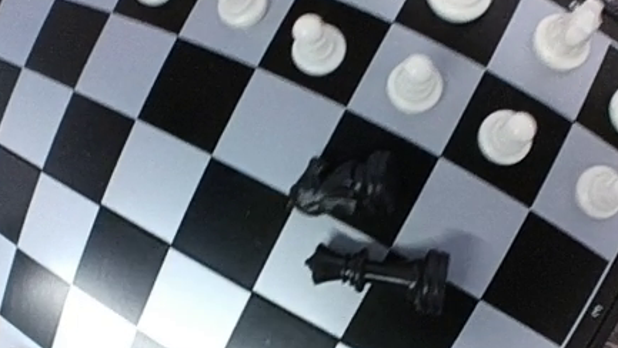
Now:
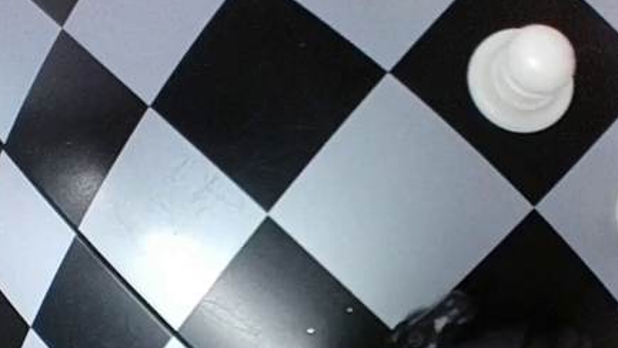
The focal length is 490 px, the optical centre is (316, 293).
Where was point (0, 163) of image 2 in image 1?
[40, 182]
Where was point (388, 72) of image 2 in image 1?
[257, 67]
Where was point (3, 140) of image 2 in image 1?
[41, 166]
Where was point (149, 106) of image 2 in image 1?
[136, 119]
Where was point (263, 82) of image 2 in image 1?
[196, 90]
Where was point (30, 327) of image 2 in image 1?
[71, 284]
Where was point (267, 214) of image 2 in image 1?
[211, 157]
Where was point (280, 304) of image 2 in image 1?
[228, 204]
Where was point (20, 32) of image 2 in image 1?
[43, 98]
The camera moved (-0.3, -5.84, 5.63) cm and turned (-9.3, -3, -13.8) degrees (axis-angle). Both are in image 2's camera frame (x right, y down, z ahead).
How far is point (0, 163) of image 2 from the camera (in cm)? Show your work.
Match in image 1: (40, 182)
Lens distortion: too large to triangulate
Depth: about 9.9 cm
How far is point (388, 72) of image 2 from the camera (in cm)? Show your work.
Match in image 1: (257, 67)
Lens distortion: too large to triangulate
Depth: about 7.2 cm
